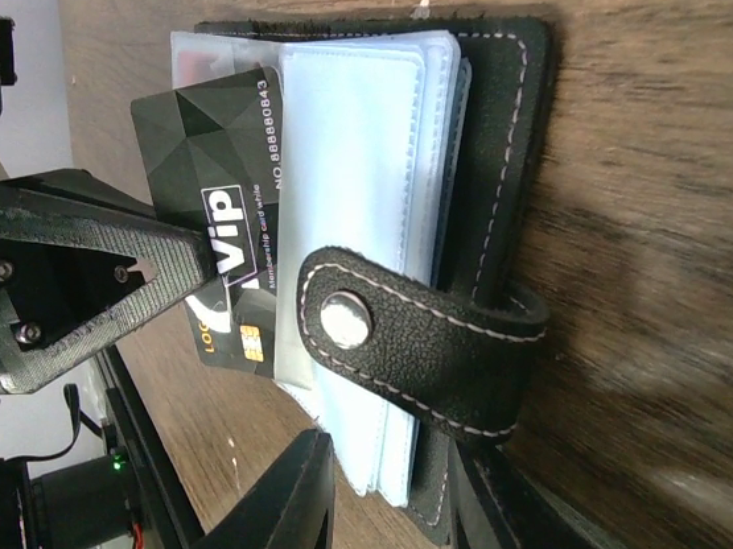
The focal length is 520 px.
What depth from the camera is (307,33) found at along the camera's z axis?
127 mm

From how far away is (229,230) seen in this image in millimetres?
150

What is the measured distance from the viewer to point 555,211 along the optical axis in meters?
0.08

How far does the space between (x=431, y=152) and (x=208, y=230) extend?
88mm

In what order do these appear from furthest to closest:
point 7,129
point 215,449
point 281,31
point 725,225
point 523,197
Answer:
point 7,129, point 215,449, point 281,31, point 523,197, point 725,225

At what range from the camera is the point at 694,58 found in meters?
0.06

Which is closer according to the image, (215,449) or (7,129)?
(215,449)

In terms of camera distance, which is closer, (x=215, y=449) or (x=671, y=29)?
(x=671, y=29)

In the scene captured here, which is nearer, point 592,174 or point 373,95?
point 592,174

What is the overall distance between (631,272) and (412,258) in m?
0.04

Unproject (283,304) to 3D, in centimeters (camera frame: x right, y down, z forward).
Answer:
(-2.2, 0.8, 13.9)

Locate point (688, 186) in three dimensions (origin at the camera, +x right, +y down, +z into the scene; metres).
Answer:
(0.041, -0.011, 0.064)

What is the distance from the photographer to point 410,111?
0.09m

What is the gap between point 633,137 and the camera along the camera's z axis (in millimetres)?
69

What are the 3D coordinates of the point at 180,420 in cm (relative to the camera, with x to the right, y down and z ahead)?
(-10.7, 8.4, 30.0)

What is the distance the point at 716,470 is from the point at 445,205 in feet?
0.18

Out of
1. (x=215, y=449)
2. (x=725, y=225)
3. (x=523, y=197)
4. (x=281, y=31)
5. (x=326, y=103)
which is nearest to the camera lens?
(x=725, y=225)

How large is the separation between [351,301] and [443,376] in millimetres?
18

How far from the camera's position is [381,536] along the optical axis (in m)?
0.14

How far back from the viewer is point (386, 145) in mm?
94

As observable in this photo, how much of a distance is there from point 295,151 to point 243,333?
64 mm

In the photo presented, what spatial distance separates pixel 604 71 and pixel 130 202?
14.6cm

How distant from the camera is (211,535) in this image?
0.192 ft
